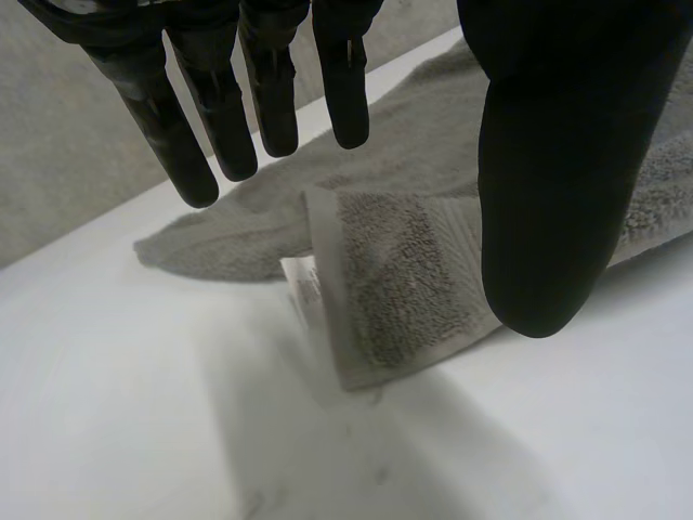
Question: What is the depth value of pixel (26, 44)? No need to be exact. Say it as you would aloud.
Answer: Fifty-one centimetres.

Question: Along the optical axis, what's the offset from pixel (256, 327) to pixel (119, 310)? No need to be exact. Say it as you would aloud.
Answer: Eight centimetres.

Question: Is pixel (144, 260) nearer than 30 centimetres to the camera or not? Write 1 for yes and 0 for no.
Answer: 0

